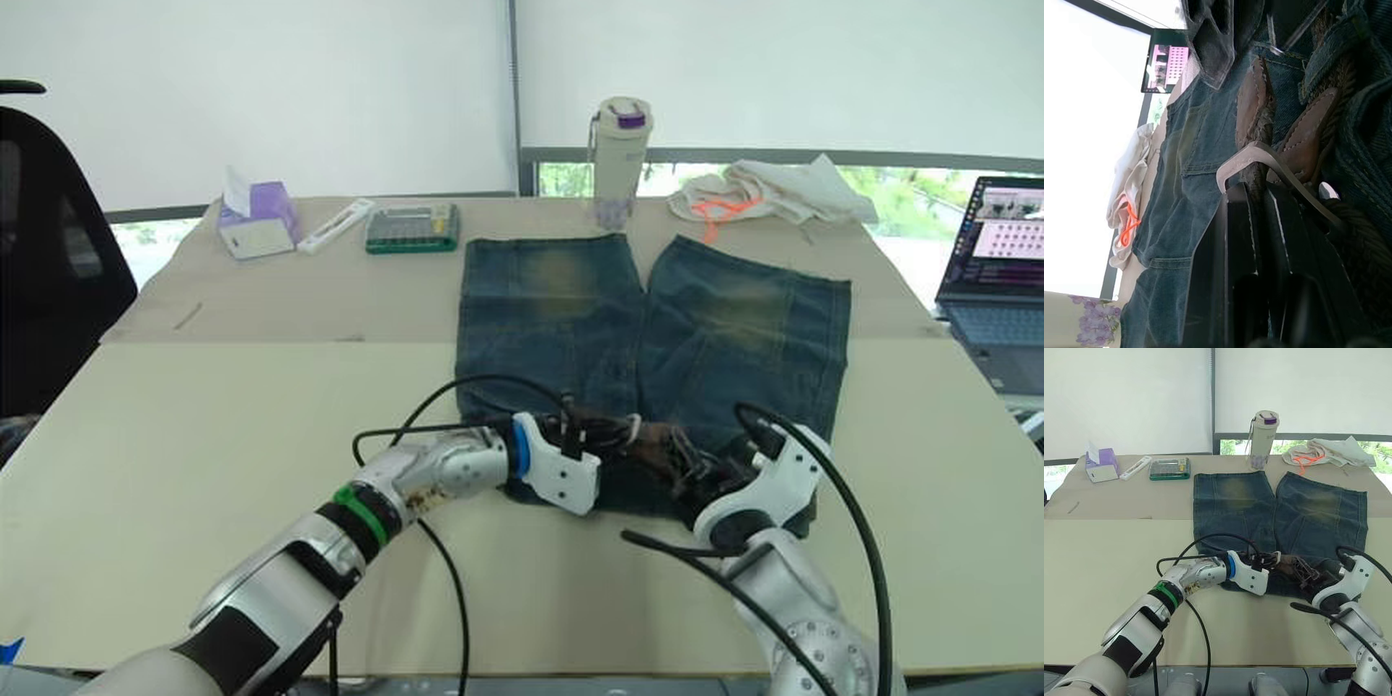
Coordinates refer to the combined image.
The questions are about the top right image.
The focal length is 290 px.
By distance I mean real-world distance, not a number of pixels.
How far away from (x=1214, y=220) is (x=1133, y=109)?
1.032 m

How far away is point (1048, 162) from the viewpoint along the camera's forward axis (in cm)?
84.5

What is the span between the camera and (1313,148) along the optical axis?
0.100 m

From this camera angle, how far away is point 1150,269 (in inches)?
12.65

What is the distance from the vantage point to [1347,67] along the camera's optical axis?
0.107 m

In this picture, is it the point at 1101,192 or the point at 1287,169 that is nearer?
the point at 1287,169

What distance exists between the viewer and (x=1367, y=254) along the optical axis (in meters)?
0.077

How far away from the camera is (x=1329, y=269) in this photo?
6.1cm

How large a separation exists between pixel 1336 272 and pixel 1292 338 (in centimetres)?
1.7

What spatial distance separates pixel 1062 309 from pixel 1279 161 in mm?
449

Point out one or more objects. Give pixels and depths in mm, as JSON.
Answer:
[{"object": "buckle", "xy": [1248, 157], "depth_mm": 95}]

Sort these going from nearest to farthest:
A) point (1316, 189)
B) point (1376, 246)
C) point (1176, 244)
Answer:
point (1376, 246) → point (1316, 189) → point (1176, 244)

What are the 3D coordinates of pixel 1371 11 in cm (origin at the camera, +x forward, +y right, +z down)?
(10.5, 5.9, -6.2)

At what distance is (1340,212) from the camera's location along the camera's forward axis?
0.087m

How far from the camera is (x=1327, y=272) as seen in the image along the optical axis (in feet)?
0.197

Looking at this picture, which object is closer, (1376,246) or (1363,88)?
(1376,246)

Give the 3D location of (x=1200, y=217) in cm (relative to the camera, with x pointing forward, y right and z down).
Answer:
(24.2, -1.4, 3.6)

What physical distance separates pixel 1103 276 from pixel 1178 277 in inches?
22.40
